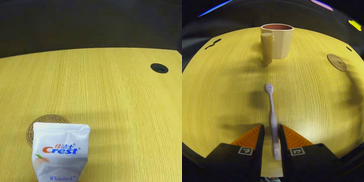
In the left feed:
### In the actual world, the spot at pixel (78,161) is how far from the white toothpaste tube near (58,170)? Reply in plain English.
Approximately 16 millimetres.

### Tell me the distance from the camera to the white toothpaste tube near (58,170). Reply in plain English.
The camera is 103 millimetres from the white toothpaste tube near (58,170).

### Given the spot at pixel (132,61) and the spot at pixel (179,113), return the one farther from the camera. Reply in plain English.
Probably the spot at pixel (132,61).

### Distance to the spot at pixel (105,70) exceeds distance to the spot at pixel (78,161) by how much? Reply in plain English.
Estimated 376 millimetres.

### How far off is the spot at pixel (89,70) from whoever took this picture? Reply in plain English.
It's about 484 millimetres away.

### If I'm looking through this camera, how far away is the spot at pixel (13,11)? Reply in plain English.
Maybe 393 millimetres.

